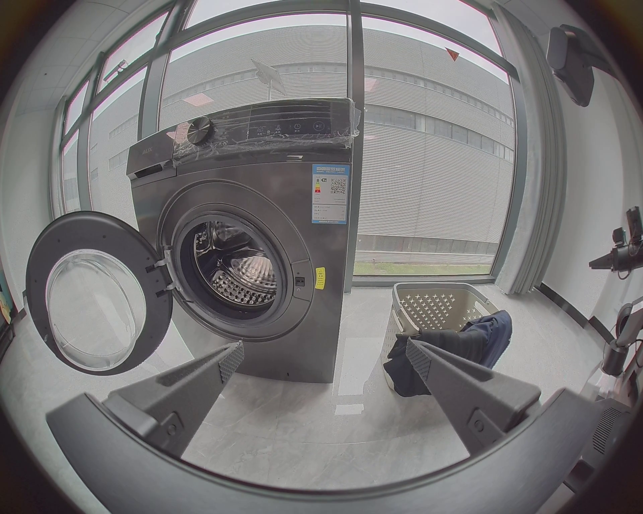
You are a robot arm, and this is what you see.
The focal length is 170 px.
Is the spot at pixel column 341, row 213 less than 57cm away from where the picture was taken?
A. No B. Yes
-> B. Yes
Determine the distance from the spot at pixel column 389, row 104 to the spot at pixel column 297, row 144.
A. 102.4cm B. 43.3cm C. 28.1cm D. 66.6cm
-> A. 102.4cm
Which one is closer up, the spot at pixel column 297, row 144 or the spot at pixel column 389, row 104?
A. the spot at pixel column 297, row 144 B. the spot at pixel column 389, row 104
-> A. the spot at pixel column 297, row 144
